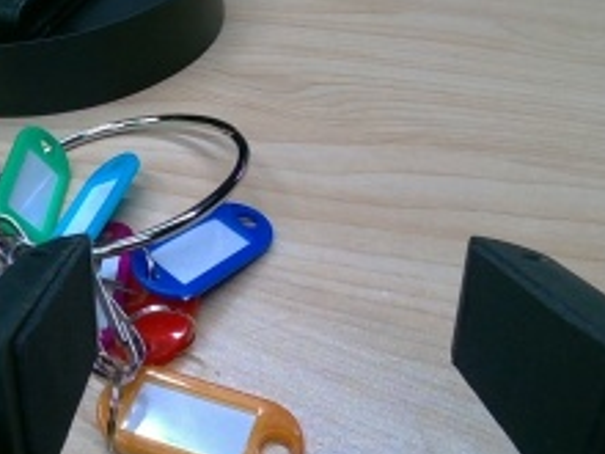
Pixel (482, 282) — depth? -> about 9.6 cm
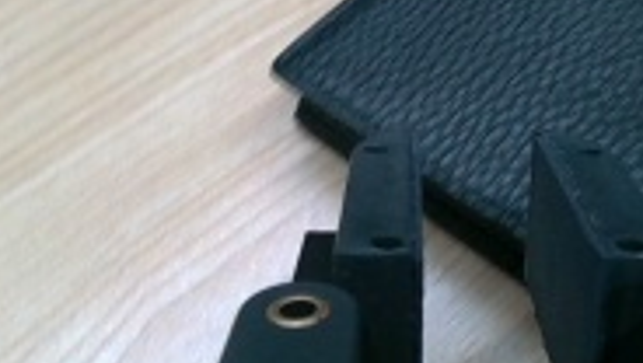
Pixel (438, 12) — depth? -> about 14.6 cm
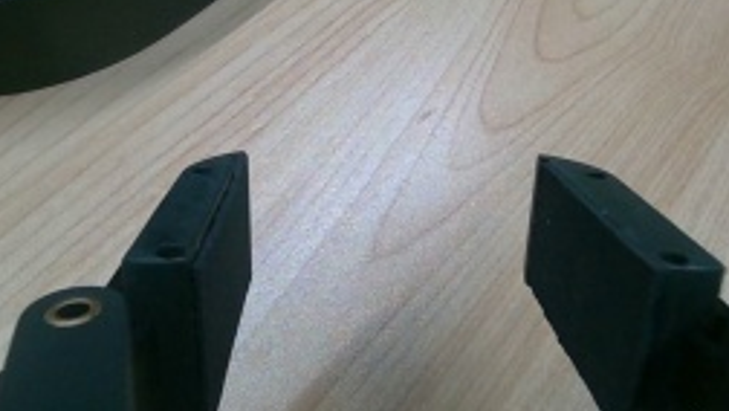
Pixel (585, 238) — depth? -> about 8.5 cm
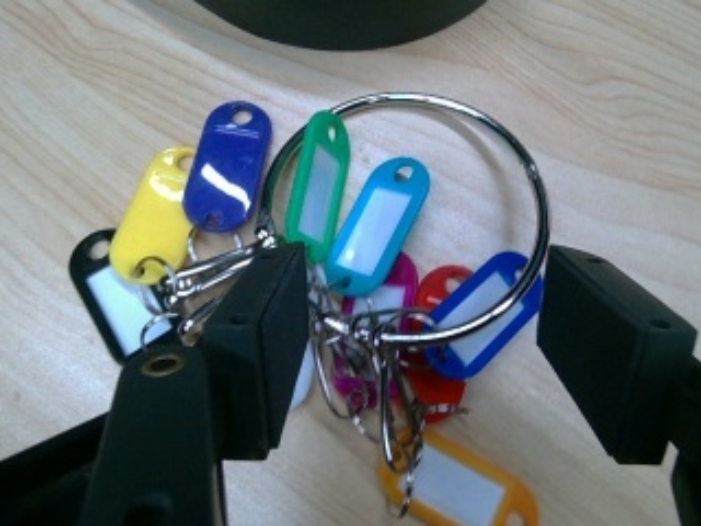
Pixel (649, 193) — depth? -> about 15.4 cm
